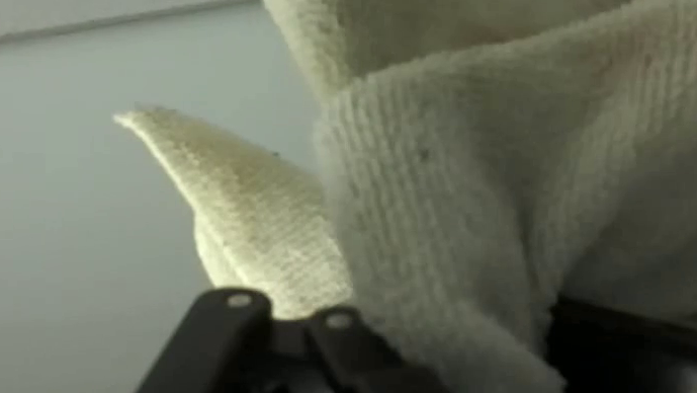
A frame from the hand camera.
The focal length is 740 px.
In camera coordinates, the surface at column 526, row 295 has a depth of 13.0 cm.
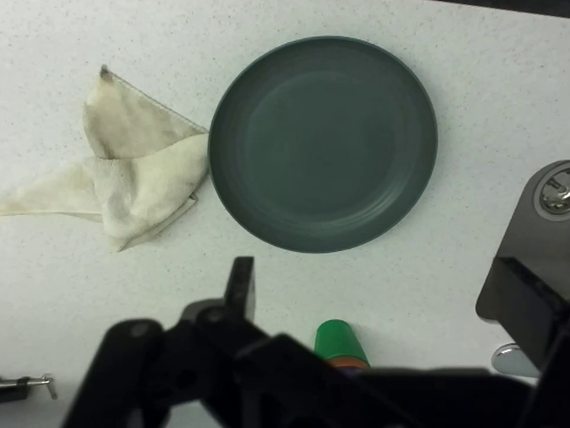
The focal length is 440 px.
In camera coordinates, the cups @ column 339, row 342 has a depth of 57.8 cm.
